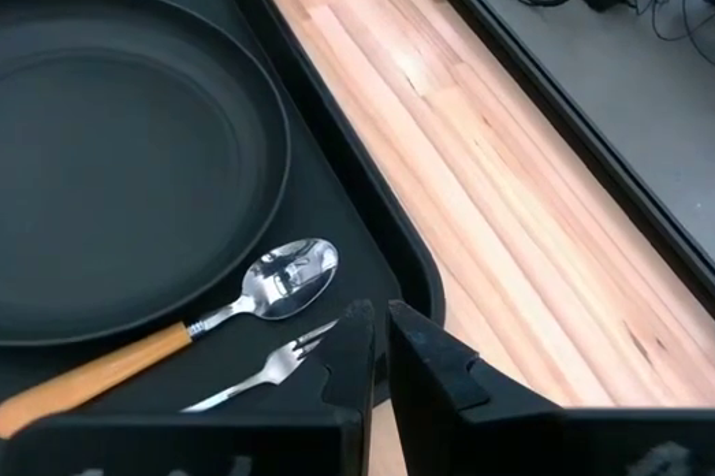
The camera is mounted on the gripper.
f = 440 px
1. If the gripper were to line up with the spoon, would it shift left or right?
left
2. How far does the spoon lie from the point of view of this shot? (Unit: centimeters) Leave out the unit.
25.4
